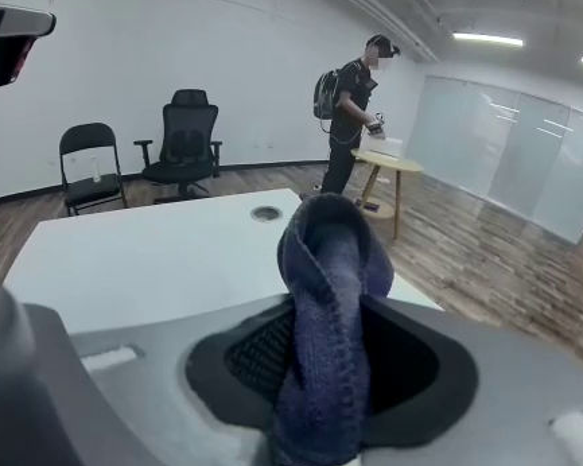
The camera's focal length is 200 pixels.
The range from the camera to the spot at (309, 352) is 0.3 feet.
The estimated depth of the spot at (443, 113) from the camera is 9.2 feet.
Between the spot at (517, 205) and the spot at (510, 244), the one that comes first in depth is the spot at (510, 244).
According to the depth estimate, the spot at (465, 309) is 3.2 feet from the camera.
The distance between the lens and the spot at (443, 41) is 7.2 feet.
